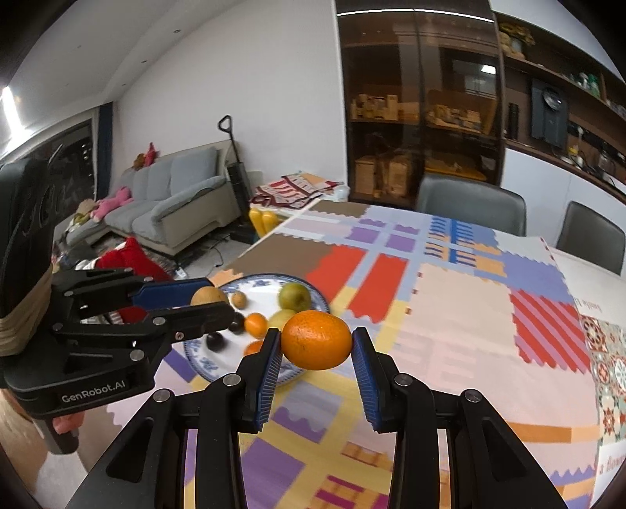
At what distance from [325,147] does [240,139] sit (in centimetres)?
82.9

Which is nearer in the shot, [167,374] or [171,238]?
[167,374]

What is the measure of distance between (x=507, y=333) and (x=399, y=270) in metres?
0.23

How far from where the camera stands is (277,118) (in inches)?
62.46

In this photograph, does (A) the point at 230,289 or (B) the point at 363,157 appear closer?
(A) the point at 230,289

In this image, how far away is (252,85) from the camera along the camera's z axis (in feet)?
4.88

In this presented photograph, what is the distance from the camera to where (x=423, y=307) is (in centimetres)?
34.6

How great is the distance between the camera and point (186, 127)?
203.0 cm

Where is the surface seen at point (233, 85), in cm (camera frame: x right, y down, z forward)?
(-71.8, -159.1, 154.6)

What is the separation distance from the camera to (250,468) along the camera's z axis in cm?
17.7

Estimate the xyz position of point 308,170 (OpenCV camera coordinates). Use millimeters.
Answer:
(-67, -764, 1753)

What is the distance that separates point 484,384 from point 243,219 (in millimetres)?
2177

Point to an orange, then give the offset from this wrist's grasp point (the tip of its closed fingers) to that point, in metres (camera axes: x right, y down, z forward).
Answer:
[315, 340], offset (-0.002, -0.006, -0.026)

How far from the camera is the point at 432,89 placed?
87.2cm

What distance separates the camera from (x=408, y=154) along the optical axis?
1.16 meters

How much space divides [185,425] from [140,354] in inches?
1.58

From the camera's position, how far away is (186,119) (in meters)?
1.96

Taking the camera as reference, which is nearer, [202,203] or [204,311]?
[204,311]
